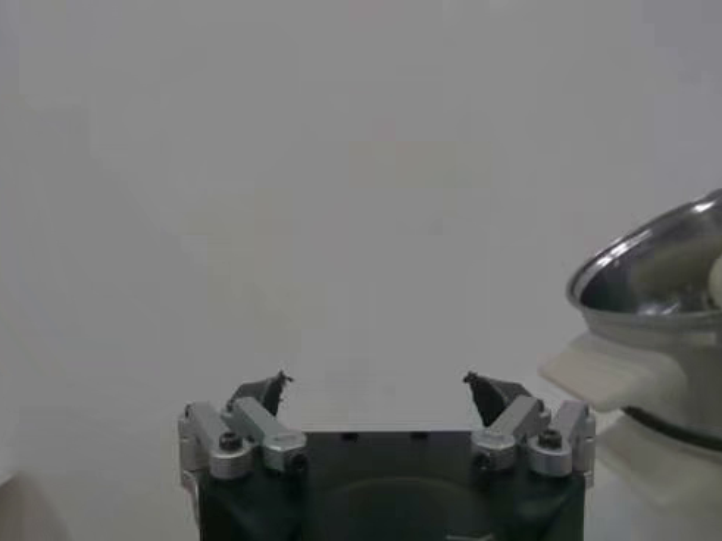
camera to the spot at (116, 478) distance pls about 0.593 m
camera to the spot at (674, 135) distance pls about 0.589 m
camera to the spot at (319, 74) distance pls about 0.566 m
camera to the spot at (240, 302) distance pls about 0.584 m
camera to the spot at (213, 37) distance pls about 0.558 m
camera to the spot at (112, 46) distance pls about 0.555 m
